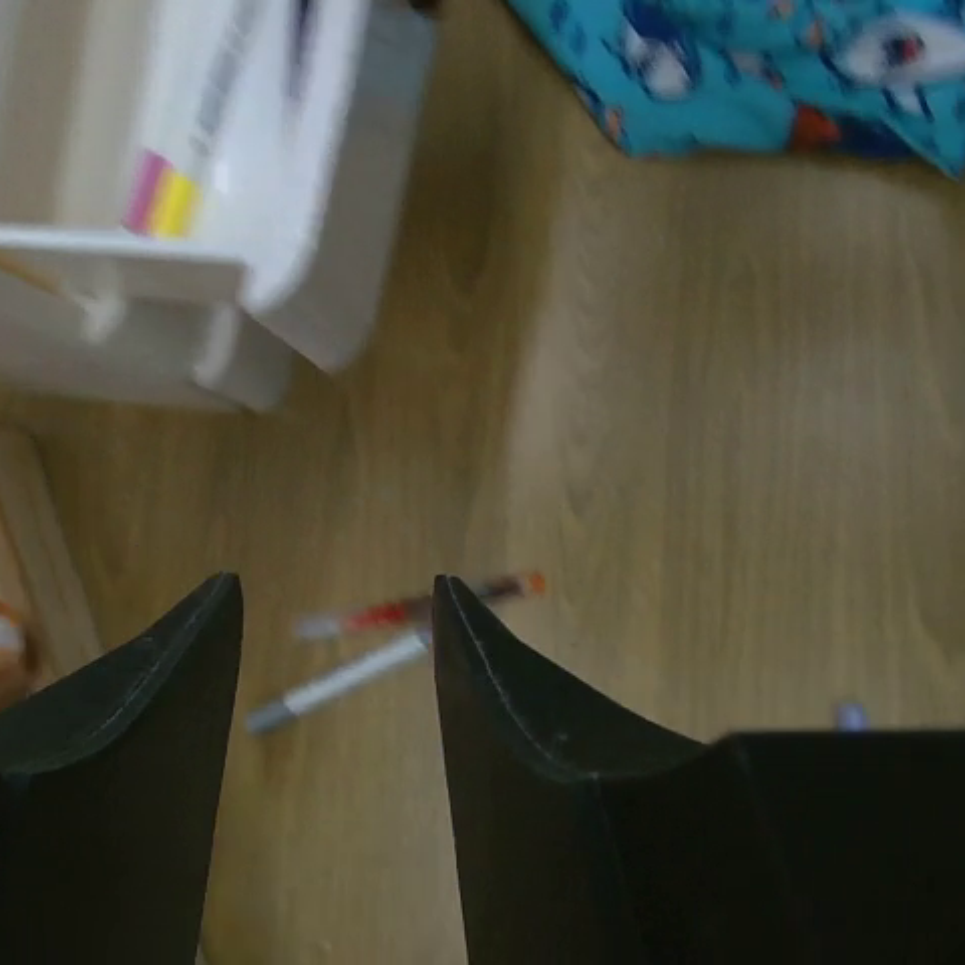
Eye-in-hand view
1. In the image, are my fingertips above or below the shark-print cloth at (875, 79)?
The fingertips appear below the shark-print cloth at (875, 79) in the image.
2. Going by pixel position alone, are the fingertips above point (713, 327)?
No.
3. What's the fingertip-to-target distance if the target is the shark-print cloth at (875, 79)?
The shark-print cloth at (875, 79) lies roughly 38.7 centimeters from the fingertips.
